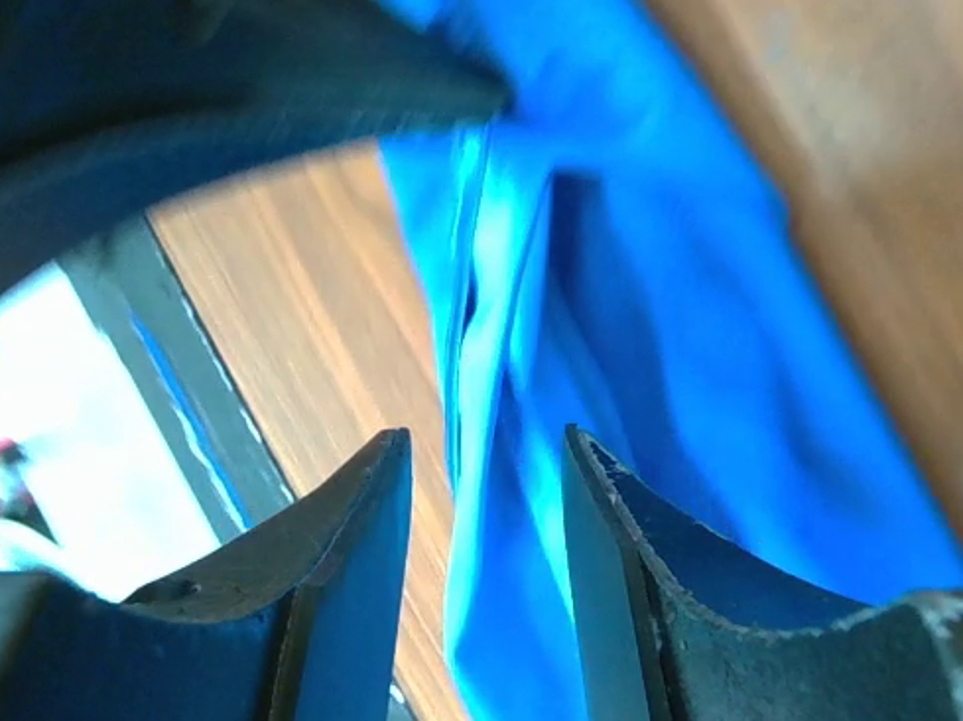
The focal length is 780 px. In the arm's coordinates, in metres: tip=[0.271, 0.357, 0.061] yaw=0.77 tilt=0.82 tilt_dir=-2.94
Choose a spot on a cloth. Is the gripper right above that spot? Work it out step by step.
Cloth: pixel (617, 284)
Going straight down, the gripper lands at: (612, 365)
Error right in the picture ≈ 0.000 m
Error up in the picture ≈ 0.020 m
Picture right, in the arm's axes = (cos(yaw), sin(yaw)) = (cos(0.77), sin(0.77)) = (0.718, 0.696)
Picture up, in the arm's axes = (-sin(yaw), cos(yaw)) = (-0.696, 0.718)
Move = error right × picture right + error up × picture up = 0.000 × (0.718, 0.696) + 0.020 × (-0.696, 0.718) = (-0.014, 0.014) m
Goal = tip + move = (0.271, 0.357) + (-0.014, 0.014) = (0.257, 0.371) m
Distance to move = √((-0.014)² + 0.014²) = 0.01980 m
Lined up (within 0.02 m)? 0.01980 < 0.02, so yes
